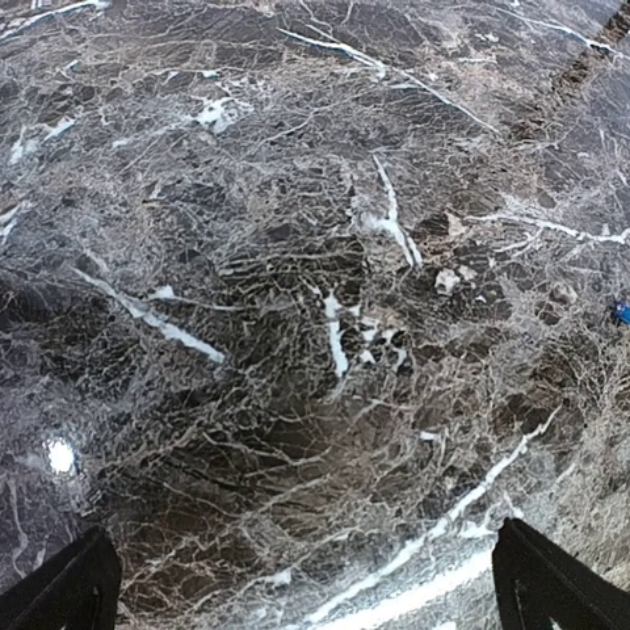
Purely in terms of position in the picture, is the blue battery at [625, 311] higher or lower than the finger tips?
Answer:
Higher.
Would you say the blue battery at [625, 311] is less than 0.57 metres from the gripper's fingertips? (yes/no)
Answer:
Yes.
